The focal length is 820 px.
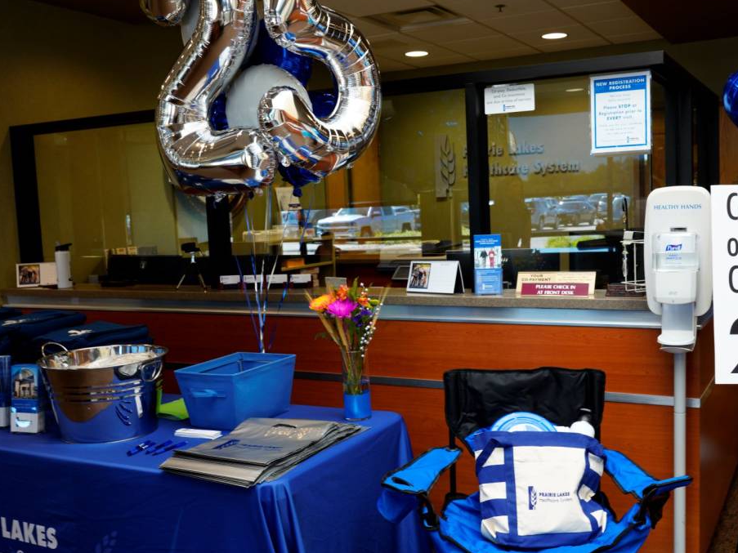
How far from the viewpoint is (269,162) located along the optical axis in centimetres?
232

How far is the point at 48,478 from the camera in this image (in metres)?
2.29

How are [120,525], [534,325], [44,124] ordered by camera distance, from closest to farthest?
[120,525]
[534,325]
[44,124]

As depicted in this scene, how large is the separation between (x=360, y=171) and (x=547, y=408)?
6.24 metres

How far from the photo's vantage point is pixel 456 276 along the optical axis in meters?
3.27

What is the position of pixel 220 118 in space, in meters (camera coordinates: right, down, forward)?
(-0.44, -0.47, 2.52)

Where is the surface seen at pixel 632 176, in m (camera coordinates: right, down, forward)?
(2.37, -0.90, 7.29)

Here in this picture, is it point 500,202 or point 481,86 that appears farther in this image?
point 500,202

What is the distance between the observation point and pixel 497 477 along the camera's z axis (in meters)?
2.11

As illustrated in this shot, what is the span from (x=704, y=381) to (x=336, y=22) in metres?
1.79

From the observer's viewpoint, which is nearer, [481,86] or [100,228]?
[481,86]

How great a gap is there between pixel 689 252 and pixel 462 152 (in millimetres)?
5618

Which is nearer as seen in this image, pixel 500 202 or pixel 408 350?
pixel 408 350

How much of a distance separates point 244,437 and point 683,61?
253 inches

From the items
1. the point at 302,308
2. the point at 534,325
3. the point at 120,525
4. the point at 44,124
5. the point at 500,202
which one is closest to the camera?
the point at 120,525

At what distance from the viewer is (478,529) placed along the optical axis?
2.17m

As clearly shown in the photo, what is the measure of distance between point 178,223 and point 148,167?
1.39 feet

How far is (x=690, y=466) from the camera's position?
277cm

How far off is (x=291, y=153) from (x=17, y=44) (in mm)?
3551

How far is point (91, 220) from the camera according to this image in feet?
18.0

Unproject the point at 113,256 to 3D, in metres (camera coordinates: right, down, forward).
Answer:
(-1.43, -0.11, 4.70)

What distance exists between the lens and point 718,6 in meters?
5.82

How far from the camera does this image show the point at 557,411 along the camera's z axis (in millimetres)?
2438
